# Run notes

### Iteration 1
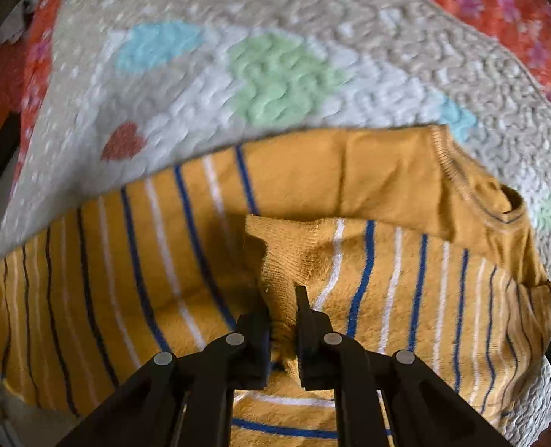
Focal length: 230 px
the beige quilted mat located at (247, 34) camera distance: 15.0 centimeters.
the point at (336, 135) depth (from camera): 15.0 centimeters.
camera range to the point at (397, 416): 4.3 centimeters.
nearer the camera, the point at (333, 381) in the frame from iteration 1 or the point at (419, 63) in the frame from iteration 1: The point at (333, 381) in the frame from iteration 1.
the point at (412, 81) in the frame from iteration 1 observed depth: 15.1 centimeters.

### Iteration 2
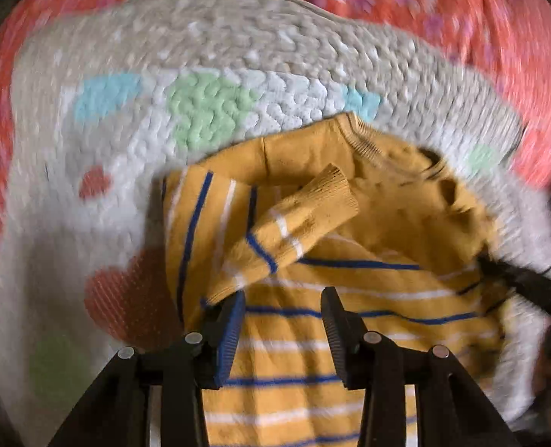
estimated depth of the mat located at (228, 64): 20.9 centimeters.
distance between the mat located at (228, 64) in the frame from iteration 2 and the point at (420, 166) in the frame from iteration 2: 24.5 centimeters.
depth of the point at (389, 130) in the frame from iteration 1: 15.5 centimeters.
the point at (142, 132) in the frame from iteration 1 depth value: 16.5 centimeters.
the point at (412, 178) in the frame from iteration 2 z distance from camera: 22.2 centimeters.
